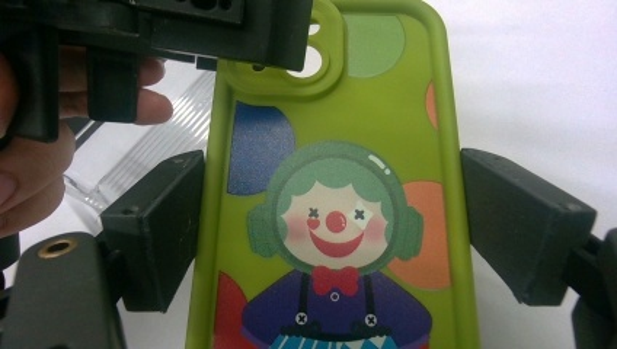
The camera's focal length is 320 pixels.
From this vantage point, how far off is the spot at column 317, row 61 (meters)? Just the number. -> 0.262
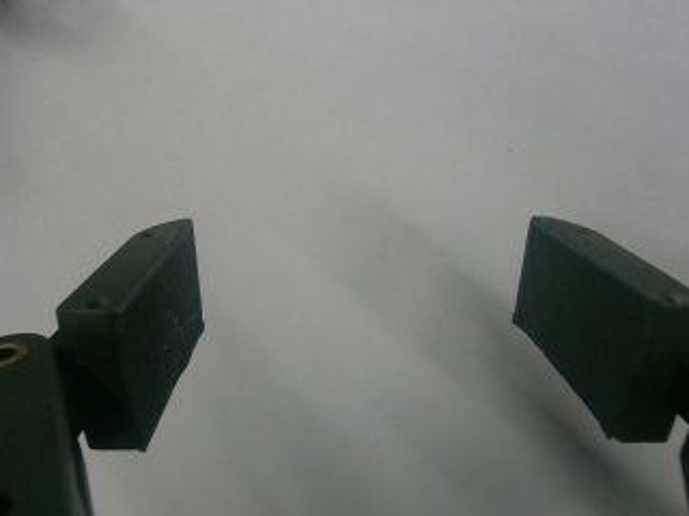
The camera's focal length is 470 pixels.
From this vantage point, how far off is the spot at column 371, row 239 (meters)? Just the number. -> 0.145
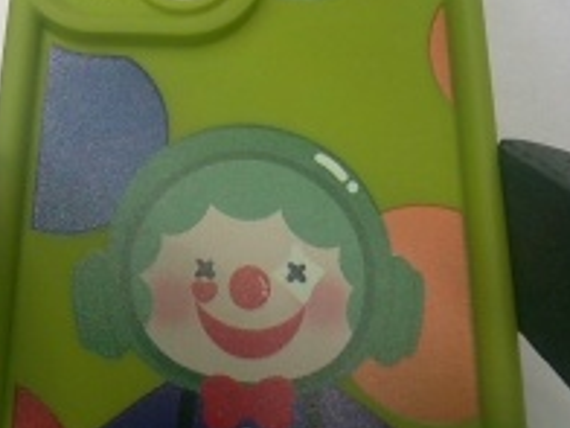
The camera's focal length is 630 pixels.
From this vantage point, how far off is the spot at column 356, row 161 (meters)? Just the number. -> 0.092
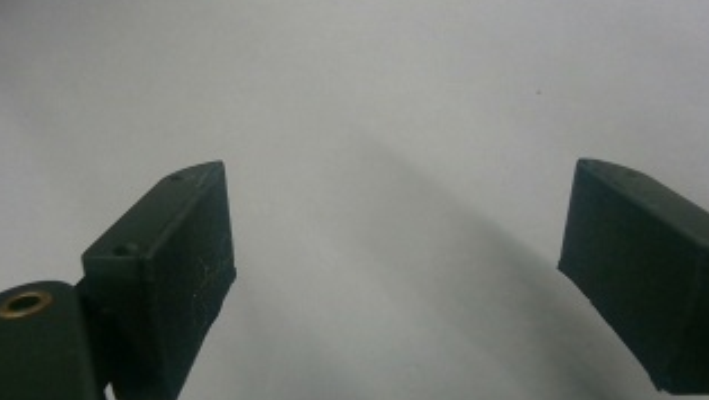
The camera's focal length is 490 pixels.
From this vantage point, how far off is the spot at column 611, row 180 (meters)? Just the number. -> 0.089
